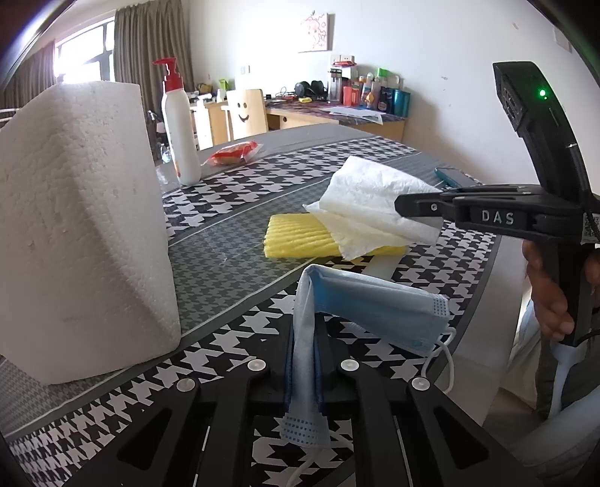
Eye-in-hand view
### Which has the lower depth value, pixel <316, 443> or pixel <406, 367>?
Pixel <316, 443>

### Which has the lower depth value, pixel <225, 258> or pixel <191, 90>?
Pixel <225, 258>

### Which has the lower depth value, pixel <468, 143> or pixel <111, 303>?
Pixel <111, 303>

### What is the depth value of pixel <416, 230>, in inches?
About 6.6 inches

### How far is pixel <111, 303> located from pixel <416, 230>, in inches?
About 8.1 inches

